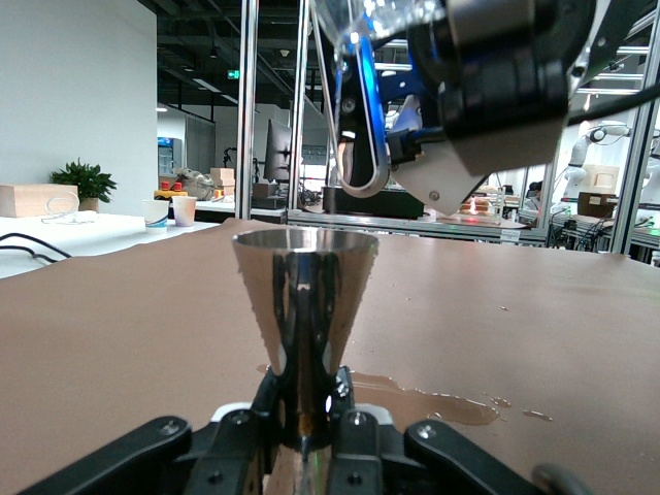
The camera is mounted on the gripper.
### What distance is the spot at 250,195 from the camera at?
130.4 centimeters or so.

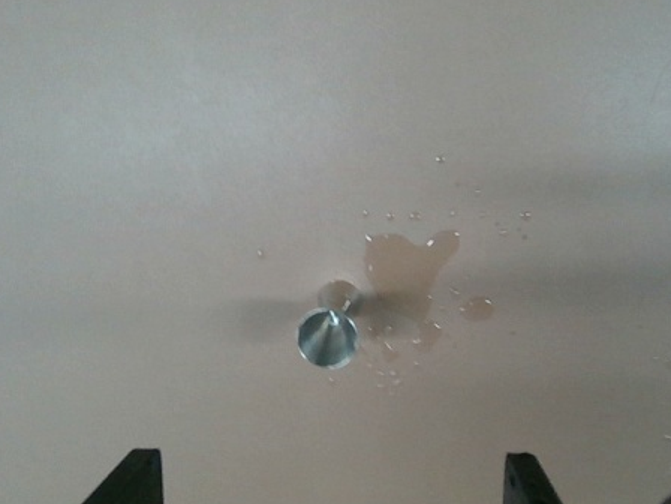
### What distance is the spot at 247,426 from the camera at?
60.1 centimeters or so.

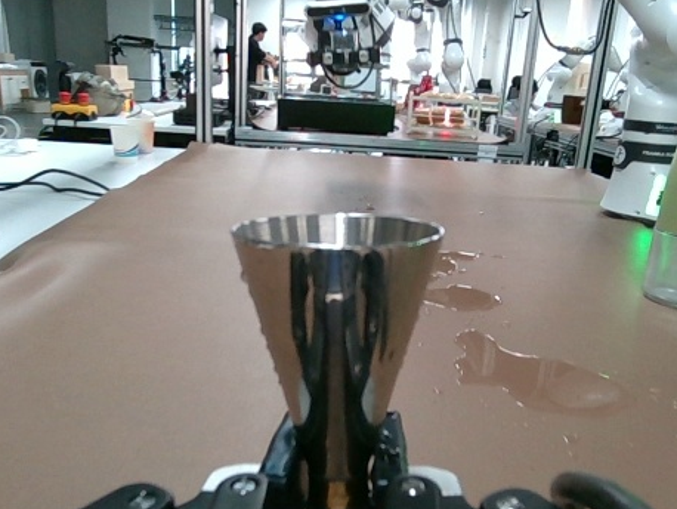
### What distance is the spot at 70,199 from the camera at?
102.6 centimeters or so.

